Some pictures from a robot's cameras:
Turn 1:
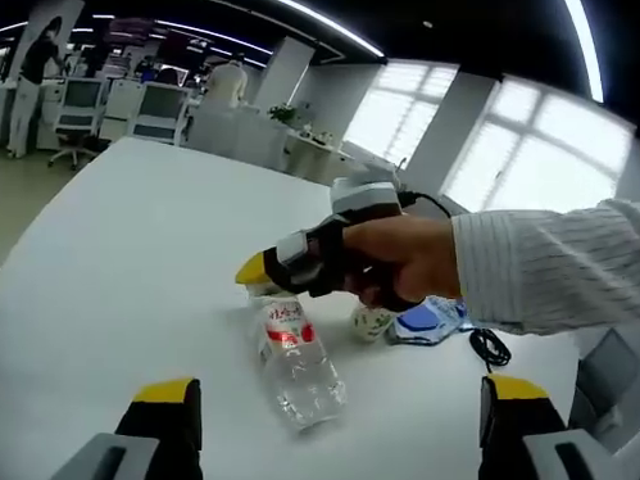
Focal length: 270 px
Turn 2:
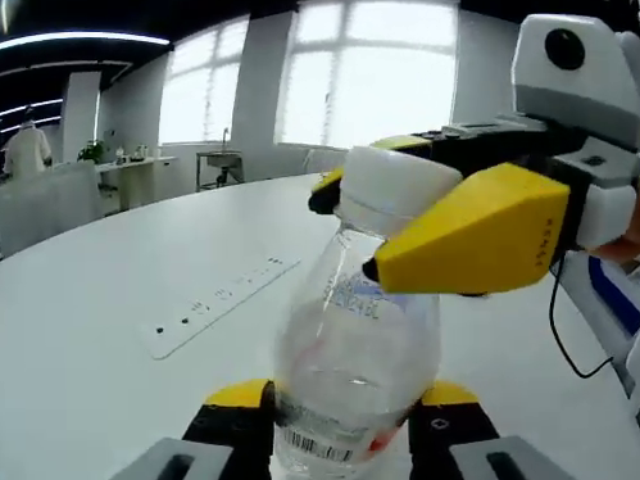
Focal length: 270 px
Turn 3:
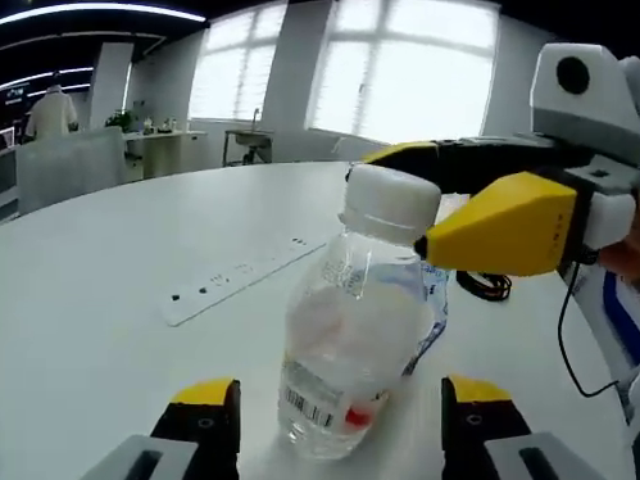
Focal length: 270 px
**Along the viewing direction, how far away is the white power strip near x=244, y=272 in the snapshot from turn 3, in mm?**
about 340 mm

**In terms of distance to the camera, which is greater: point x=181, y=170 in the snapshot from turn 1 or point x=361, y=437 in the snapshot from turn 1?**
point x=181, y=170 in the snapshot from turn 1

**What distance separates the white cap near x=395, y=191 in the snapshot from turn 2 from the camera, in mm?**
about 56 mm

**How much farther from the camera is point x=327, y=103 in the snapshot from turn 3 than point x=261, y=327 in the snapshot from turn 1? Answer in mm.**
2353 mm

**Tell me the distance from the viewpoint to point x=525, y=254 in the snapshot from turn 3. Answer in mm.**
about 60 mm

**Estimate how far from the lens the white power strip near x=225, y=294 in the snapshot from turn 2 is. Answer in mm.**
about 338 mm

